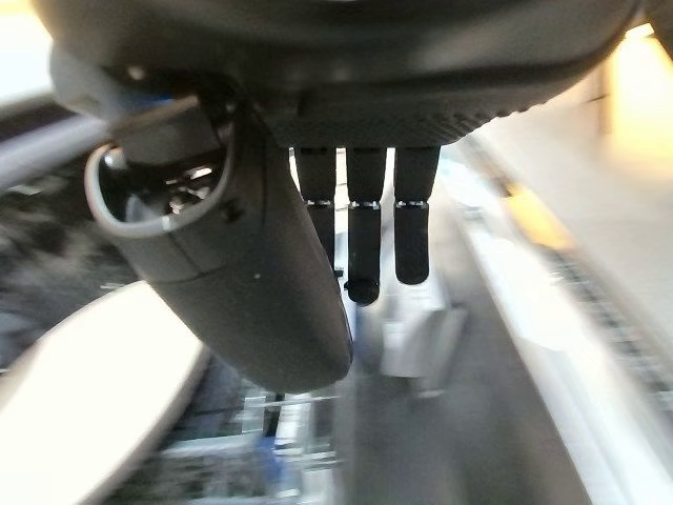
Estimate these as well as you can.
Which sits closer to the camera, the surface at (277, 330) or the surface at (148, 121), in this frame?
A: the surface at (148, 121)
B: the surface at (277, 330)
A
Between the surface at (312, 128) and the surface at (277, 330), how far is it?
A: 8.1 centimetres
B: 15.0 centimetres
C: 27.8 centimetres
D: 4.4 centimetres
D
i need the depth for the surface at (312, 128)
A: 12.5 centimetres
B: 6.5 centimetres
B
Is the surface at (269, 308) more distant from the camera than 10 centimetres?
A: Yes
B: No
B
